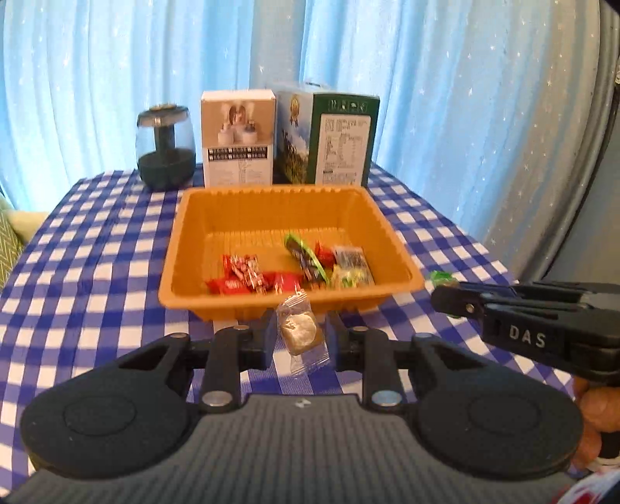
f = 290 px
The spot at pixel (186, 294) and the spot at pixel (469, 137): which one is nearer to the camera? -> The spot at pixel (186, 294)
Out of the spot at pixel (331, 387) and the spot at pixel (343, 38), which one is the farther away? -> The spot at pixel (343, 38)
What depth does the camera see the spot at pixel (436, 356) at? Roughly is fine. -> Roughly 8 cm
I want to know how far the spot at pixel (91, 351) is from the camera. Roughly is fine. -> Roughly 24 cm
i need the depth for the spot at pixel (511, 359)
Roughly is fine. -> Roughly 27 cm
Give an estimate of the distance between the spot at pixel (511, 359) and the spot at pixel (91, 351). Roughly is fine. -> Roughly 50 cm
